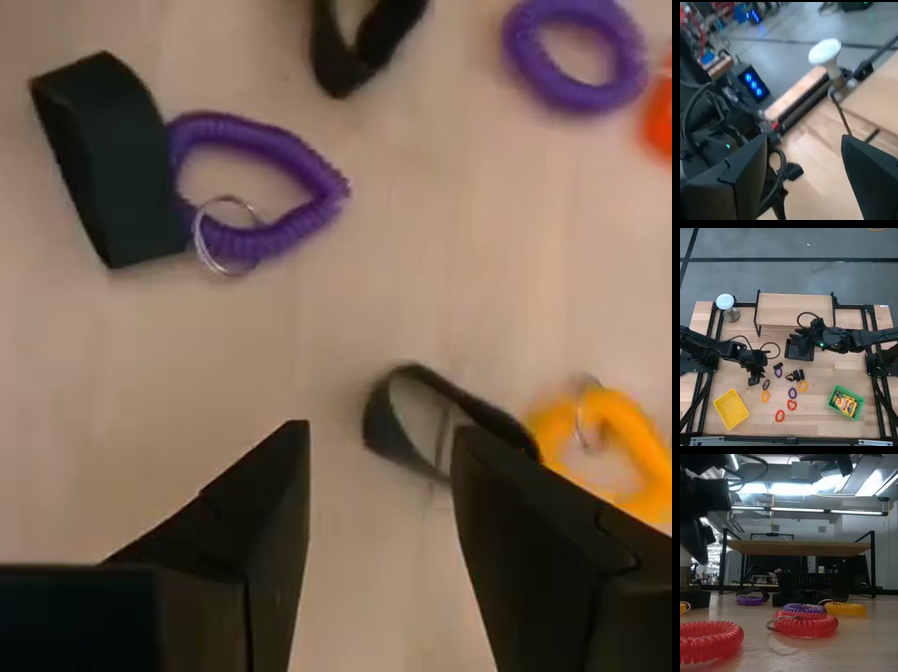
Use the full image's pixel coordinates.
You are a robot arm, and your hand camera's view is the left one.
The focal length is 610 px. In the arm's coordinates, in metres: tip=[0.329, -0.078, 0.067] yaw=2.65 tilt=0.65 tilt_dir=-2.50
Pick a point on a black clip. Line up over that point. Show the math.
Black clip: at (419, 414)
Going straight down, the gripper lands at: (286, 463)
Offset right in the picture ≈ 0.037 m
Offset up in the picture ≈ 0.014 m
Picture right, in the arm's axes = (cos(yaw), sin(yaw)) = (cos(2.65), sin(2.65)) = (-0.882, 0.472)
Picture up, in the arm's axes = (-sin(yaw), cos(yaw)) = (-0.472, -0.882)
Move = offset right · picture right + offset up · picture up = 0.037 · (-0.882, 0.472) + 0.014 · (-0.472, -0.882) = (-0.039, 0.005) m
Target = tip + move = (0.329, -0.078) + (-0.039, 0.005) = (0.290, -0.073) m
Length of the move = √((-0.039)² + 0.005²) = 0.039 m
Lined up before moving (within 0.02 m)? 0.039 ≥ 0.02, so no
